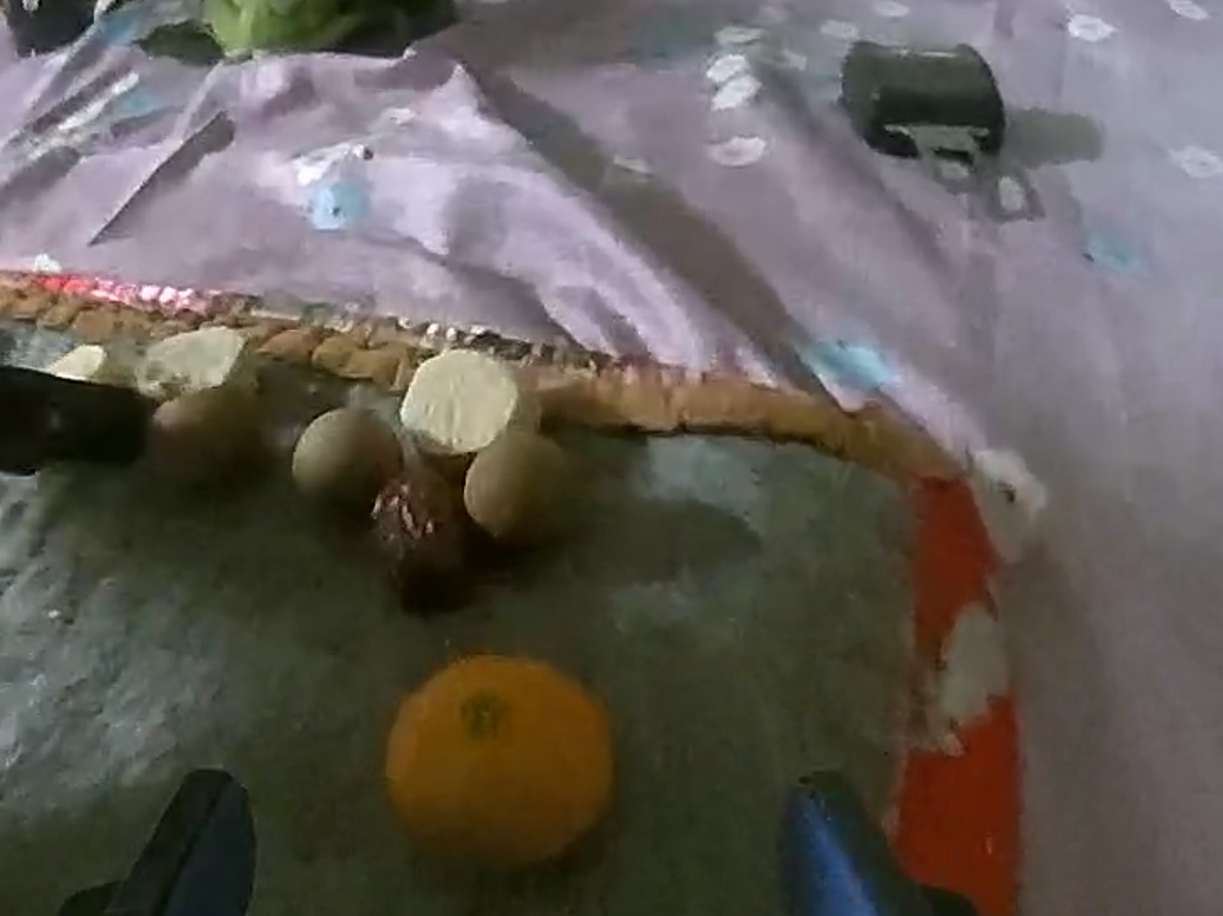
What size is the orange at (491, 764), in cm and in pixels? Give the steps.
Real size ≈ 3.4 cm
Edges: (382, 764), (617, 764)
Size in pixels = 617 − 382 = 235 px
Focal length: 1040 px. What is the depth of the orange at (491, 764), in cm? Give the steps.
Distance = focal length × real size ÷ size in pixels = 1040 × 3.4 ÷ 235 = 15.0 cm
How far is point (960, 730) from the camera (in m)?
0.154
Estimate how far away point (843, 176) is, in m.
0.292
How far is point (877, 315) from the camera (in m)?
0.244
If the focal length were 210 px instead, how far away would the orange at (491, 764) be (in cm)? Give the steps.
Distance = focal length × real size ÷ size in pixels = 210 × 3.4 ÷ 235 = 3.0 cm
